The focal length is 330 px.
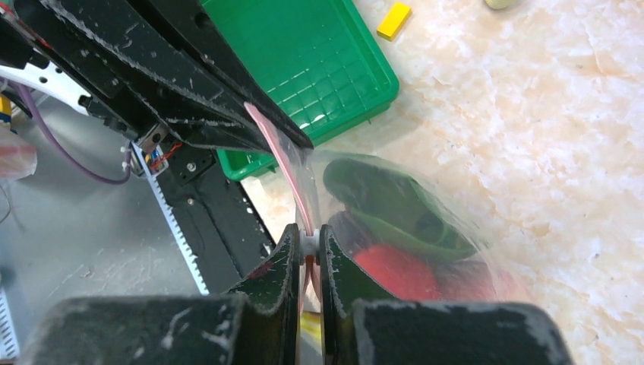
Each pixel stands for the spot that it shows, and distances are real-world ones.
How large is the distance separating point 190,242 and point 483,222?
1.321 feet

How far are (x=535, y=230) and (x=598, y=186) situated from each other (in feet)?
0.270

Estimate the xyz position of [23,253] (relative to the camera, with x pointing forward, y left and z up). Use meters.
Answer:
(0.578, 0.532, -0.122)

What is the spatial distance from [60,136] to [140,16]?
0.637m

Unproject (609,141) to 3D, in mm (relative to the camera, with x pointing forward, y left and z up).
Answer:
(367, -325, 49)

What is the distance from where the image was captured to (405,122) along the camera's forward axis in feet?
1.433

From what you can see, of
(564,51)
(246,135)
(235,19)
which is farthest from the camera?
(235,19)

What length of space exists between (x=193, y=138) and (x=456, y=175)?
323 millimetres

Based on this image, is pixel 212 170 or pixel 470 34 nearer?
pixel 470 34

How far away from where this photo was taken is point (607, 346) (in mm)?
334

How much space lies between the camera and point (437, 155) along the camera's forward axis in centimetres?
41.8

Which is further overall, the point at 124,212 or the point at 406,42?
the point at 124,212

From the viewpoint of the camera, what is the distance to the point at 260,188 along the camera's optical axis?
0.479 m

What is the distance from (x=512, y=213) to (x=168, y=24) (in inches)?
15.33

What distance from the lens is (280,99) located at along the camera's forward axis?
494 millimetres

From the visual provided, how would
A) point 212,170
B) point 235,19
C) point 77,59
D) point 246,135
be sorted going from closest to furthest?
point 77,59
point 246,135
point 212,170
point 235,19

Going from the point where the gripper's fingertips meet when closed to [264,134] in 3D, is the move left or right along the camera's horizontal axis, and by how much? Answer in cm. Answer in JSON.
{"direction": "left", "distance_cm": 2.4}

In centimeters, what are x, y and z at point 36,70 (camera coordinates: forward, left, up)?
(36.2, 31.9, 12.7)

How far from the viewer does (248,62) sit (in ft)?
1.716

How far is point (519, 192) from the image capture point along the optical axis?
15.08 inches

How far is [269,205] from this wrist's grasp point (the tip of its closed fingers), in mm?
328

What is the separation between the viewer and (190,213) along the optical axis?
49.8cm

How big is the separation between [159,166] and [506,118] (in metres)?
0.509

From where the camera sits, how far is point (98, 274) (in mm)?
524

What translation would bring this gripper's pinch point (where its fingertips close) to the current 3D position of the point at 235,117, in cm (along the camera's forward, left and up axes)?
(1.1, 3.8, 5.3)

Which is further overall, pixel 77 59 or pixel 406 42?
pixel 406 42

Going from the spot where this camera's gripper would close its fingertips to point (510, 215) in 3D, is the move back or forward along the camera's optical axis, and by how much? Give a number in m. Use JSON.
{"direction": "forward", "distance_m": 0.232}
